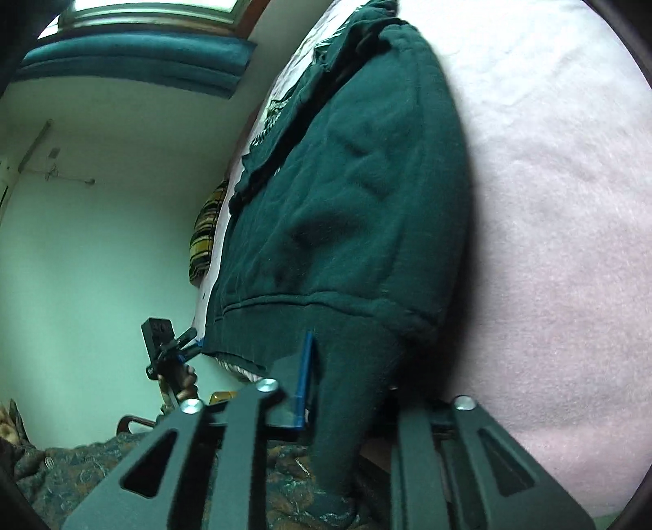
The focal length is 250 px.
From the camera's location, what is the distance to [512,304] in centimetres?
7.1

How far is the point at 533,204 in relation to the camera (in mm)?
67

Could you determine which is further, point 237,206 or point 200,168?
point 200,168

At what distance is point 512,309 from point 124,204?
5.196ft

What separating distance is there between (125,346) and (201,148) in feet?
3.923

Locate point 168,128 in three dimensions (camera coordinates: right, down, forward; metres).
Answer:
(-0.921, -0.826, 1.048)

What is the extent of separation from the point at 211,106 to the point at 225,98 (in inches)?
10.70

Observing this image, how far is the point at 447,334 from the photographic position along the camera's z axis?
96mm

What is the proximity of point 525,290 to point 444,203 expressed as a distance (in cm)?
4.7

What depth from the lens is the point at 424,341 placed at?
8.3 centimetres

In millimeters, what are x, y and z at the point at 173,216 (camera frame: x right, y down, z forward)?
(-859, -311, 1178)

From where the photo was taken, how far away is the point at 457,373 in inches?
3.40

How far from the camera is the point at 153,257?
1088 millimetres

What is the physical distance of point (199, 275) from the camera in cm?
111.8

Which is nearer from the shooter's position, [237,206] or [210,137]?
[237,206]

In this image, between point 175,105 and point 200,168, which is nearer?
point 175,105

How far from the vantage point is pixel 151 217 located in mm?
1106

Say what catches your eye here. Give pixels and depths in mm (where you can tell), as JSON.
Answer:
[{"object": "striped pillow", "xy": [204, 241], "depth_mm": 936}, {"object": "sweatshirt", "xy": [346, 204]}, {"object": "pink sheet", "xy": [550, 204]}]
